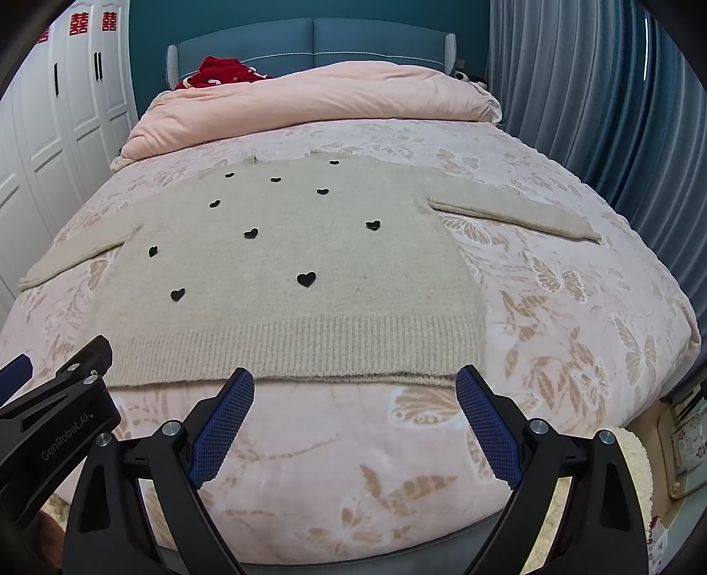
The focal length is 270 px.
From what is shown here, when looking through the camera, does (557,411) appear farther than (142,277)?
No

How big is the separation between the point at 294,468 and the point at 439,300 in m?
0.203

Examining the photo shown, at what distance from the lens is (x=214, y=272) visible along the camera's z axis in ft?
0.958

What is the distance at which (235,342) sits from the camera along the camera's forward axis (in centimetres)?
23.0

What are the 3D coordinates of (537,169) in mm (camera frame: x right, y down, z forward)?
(603, -423, 688)

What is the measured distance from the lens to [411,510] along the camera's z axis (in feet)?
0.492

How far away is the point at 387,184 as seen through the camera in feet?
1.511

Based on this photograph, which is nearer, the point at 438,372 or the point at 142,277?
the point at 438,372

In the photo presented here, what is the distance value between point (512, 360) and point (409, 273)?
143mm

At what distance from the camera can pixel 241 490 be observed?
0.152 m

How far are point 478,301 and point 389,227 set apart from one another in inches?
6.17

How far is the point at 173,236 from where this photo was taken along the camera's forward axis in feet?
1.129

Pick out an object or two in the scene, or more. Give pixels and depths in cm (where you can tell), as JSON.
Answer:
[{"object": "cream rug", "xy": [636, 460]}, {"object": "beige knit sweater", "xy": [287, 266], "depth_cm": 30.1}]

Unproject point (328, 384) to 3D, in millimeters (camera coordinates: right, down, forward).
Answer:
(-22, 71, 217)

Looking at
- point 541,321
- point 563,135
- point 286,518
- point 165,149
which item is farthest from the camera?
point 563,135

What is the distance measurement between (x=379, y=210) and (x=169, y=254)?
0.312 metres

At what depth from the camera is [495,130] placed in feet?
3.345

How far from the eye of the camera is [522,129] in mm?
1313
